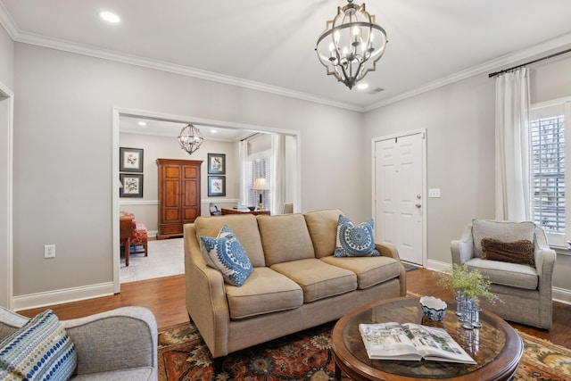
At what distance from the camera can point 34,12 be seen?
2.38 metres

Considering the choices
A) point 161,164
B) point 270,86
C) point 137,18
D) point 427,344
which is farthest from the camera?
point 161,164

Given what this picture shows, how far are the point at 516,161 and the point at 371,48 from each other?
2325 millimetres

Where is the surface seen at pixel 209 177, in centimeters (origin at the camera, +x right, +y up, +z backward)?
(-216, 38, -781)

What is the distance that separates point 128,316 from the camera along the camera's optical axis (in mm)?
1116

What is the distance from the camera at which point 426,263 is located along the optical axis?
13.2 feet

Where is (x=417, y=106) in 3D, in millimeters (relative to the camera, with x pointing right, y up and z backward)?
(1995, 1271, -4176)

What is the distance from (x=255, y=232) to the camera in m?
2.54

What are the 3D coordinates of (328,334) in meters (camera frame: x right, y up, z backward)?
(0.34, -1.14, -2.19)

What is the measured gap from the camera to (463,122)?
3.62 metres

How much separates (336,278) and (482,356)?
105cm

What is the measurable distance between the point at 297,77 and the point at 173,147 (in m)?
4.80

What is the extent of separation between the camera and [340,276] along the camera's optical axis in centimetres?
219

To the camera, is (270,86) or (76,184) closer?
(76,184)

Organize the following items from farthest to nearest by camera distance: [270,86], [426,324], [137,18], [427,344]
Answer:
[270,86]
[137,18]
[426,324]
[427,344]

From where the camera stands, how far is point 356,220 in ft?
16.4

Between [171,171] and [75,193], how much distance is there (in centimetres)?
400

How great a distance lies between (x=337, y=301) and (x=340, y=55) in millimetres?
1875

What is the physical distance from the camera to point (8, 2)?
224cm

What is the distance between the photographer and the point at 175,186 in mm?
6867

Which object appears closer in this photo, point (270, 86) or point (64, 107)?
point (64, 107)

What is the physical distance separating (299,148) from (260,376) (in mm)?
3251

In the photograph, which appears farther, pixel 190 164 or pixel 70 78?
pixel 190 164
